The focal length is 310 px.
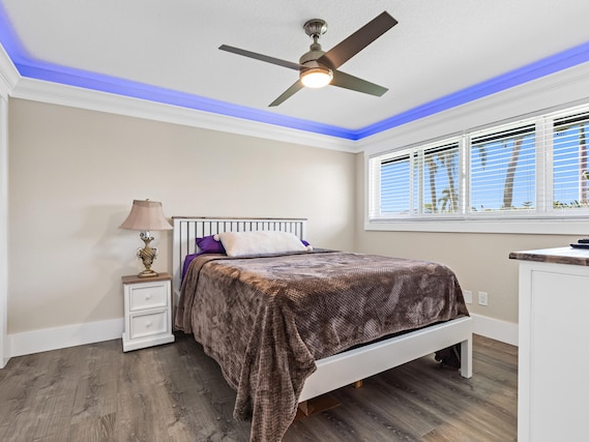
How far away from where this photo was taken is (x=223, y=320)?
187 centimetres

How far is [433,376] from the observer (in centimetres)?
218

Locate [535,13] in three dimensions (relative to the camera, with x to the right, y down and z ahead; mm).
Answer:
(1476, -1267, 1889)

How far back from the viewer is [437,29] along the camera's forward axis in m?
2.05

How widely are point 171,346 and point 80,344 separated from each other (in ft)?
2.72

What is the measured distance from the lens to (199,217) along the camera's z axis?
3.27 m

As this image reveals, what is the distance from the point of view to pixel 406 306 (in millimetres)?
1912

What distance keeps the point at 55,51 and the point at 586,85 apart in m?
4.03

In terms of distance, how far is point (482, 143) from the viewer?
3.05 metres

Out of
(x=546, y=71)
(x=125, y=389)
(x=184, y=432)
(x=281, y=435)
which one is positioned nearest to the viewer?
(x=281, y=435)

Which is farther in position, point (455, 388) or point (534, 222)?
point (534, 222)

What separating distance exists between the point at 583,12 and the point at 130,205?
369cm

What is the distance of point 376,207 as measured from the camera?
170 inches

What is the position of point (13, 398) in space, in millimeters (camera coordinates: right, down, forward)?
(-1726, 1089, 1906)

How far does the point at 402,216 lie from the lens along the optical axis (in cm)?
393

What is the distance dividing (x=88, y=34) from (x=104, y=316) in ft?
7.63

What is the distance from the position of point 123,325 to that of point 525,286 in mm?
3167

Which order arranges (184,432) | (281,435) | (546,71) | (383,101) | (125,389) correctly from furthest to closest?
1. (383,101)
2. (546,71)
3. (125,389)
4. (184,432)
5. (281,435)

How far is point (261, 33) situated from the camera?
2.11 metres

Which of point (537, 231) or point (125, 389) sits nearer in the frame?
point (125, 389)

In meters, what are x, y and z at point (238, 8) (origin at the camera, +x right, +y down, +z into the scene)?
(-0.34, -1.29, 1.88)

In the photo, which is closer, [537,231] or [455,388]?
[455,388]

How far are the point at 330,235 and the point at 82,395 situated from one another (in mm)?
3142
